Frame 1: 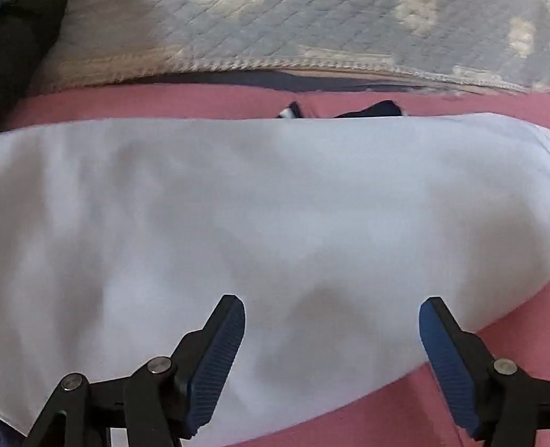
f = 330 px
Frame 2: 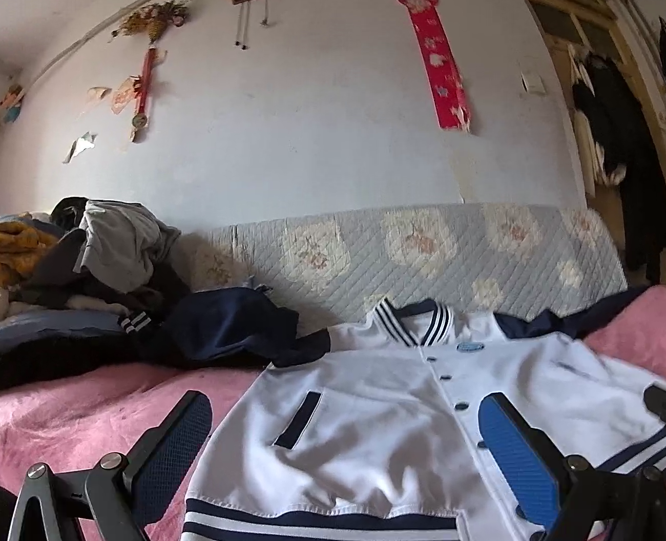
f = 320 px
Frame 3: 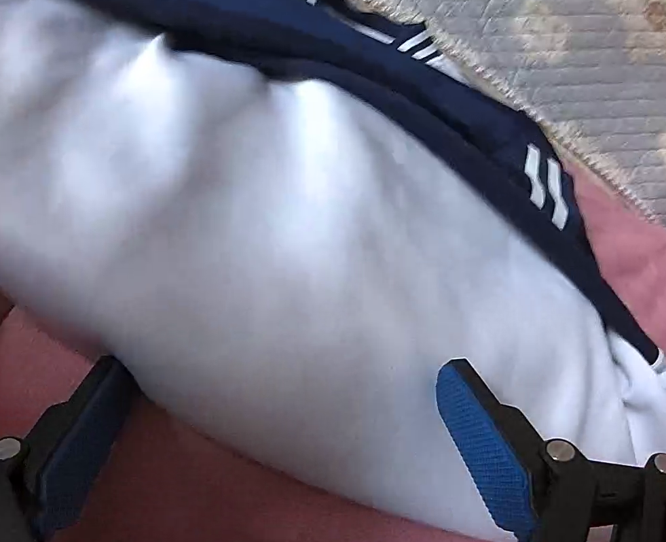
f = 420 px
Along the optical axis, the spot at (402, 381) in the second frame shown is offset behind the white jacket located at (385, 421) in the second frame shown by 0.159 m.
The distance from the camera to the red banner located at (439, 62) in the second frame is 0.875 m.
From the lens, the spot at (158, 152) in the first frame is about 0.180 m away.
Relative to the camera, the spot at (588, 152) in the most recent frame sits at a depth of 0.474 m.
